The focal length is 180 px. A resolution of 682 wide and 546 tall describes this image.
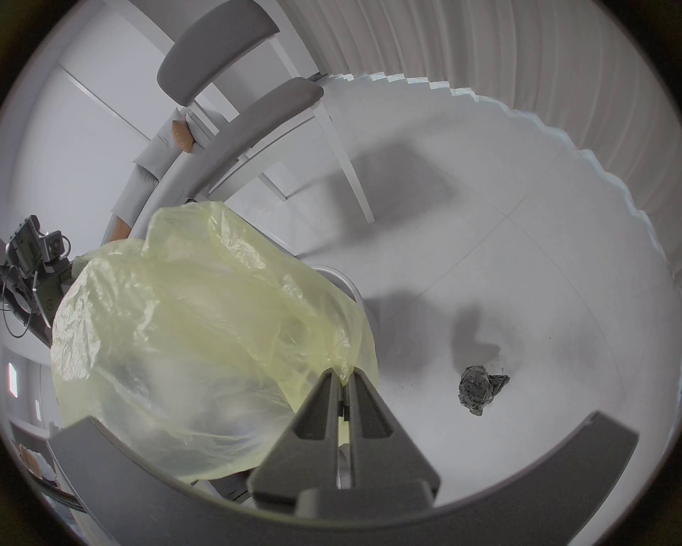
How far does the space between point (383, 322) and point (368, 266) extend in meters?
0.18

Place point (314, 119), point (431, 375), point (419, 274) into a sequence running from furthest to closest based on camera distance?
point (419, 274)
point (431, 375)
point (314, 119)

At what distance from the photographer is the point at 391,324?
49.1 cm

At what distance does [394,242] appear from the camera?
0.56m

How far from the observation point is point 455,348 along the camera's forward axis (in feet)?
1.32

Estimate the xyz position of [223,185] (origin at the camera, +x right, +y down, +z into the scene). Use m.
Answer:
(-0.264, -0.199, 0.348)

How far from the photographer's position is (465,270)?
45.1 cm

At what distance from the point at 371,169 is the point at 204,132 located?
1444mm

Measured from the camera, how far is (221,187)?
352 millimetres

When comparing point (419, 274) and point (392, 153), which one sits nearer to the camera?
point (419, 274)

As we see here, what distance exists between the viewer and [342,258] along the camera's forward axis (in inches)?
24.42

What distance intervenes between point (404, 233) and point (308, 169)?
641 millimetres

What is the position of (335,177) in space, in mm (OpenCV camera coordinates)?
(-23, -434, 776)

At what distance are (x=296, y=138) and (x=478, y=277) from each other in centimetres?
55.8

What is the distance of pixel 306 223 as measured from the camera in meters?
0.75

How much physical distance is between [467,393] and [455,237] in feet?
1.36

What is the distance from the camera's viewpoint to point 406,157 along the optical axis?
2.166ft

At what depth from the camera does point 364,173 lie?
715 millimetres

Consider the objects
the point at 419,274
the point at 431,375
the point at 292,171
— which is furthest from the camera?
the point at 292,171

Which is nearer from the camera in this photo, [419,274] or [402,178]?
[419,274]

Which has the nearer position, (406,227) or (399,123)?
(406,227)

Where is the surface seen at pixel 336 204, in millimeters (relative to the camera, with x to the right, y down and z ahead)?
(-16, -278, 716)

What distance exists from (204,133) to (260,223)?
3.643 feet
